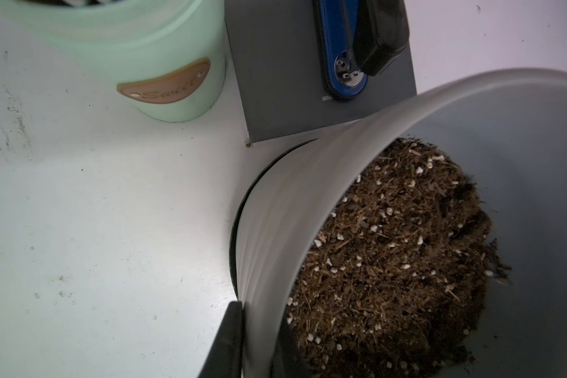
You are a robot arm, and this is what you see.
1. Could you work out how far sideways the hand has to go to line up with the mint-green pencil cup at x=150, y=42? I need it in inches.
Left 1.8 inches.
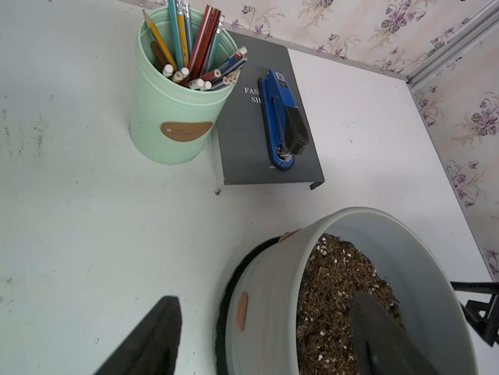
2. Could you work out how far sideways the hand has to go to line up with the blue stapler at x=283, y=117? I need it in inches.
Right 0.8 inches.
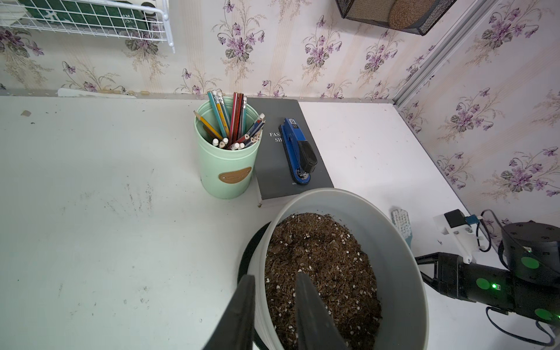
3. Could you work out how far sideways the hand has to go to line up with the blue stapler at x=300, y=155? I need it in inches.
Right 1.9 inches.
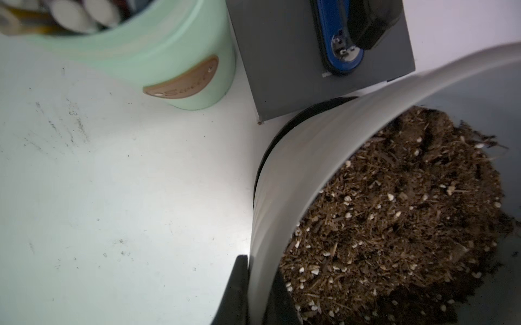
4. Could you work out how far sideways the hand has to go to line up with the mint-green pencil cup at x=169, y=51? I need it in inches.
Left 1.7 inches.
